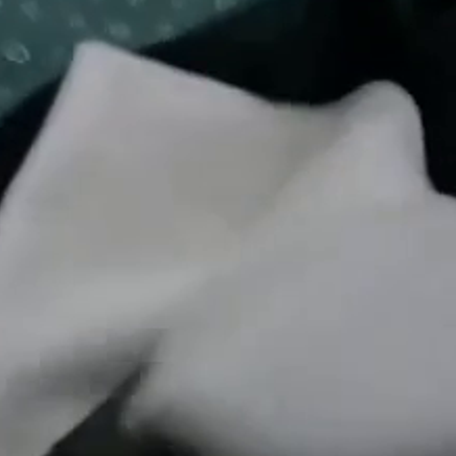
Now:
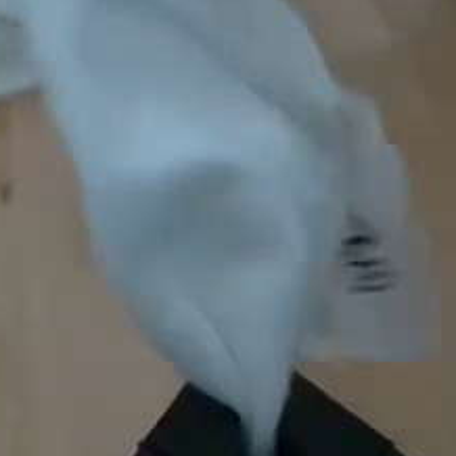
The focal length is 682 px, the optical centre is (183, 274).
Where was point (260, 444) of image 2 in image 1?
on the gripper
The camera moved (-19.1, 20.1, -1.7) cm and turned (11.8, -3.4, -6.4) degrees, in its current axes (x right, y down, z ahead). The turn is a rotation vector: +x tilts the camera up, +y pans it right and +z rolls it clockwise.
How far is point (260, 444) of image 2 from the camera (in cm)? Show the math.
Match in image 1: it moves with the camera, so can't triangulate
Depth ≈ 8.5 cm
